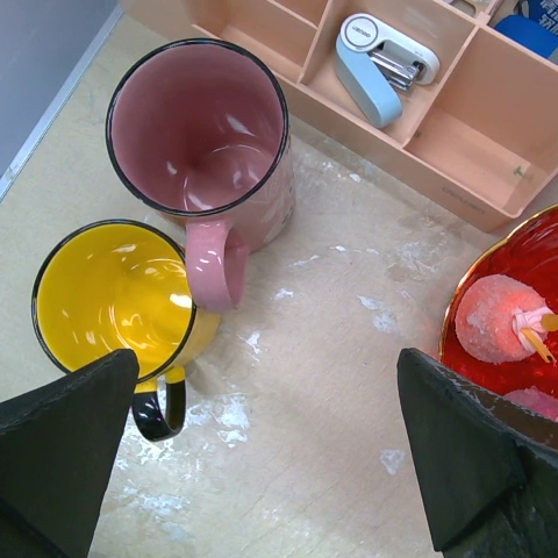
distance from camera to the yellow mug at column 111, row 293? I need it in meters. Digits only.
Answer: 0.304
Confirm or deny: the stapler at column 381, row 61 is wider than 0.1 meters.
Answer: no
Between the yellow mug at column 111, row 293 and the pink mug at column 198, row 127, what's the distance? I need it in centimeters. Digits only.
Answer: 12.4
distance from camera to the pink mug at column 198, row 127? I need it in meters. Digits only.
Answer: 0.277
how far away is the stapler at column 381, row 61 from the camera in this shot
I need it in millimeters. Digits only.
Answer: 284
